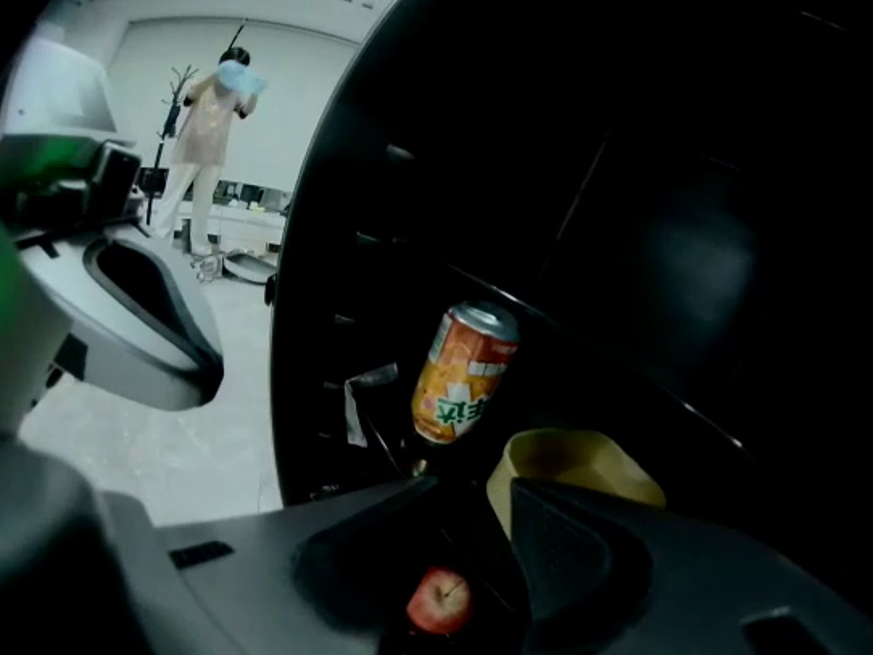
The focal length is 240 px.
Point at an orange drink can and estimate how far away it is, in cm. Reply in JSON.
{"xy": [466, 372], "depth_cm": 17.1}
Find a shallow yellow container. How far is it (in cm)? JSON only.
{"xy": [575, 465], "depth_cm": 22.6}
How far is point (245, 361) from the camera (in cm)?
74.0
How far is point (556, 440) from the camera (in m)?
0.209
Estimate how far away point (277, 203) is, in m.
1.910
